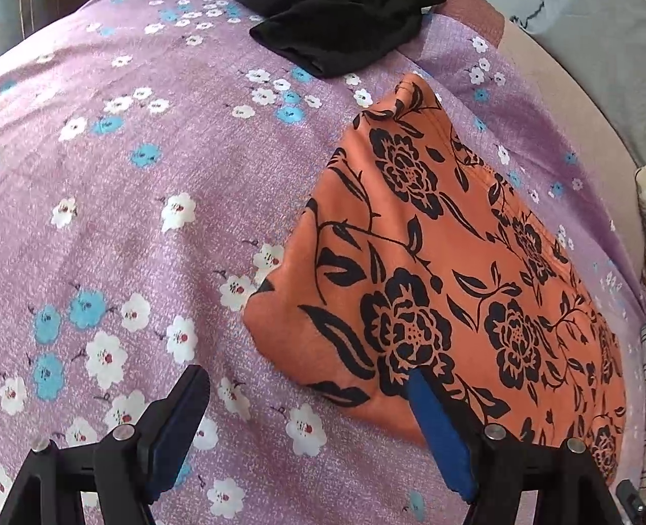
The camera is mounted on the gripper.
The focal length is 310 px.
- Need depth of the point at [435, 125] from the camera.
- 25.0 cm.
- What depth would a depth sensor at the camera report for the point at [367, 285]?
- 15.7 cm.
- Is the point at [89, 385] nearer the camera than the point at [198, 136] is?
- Yes.
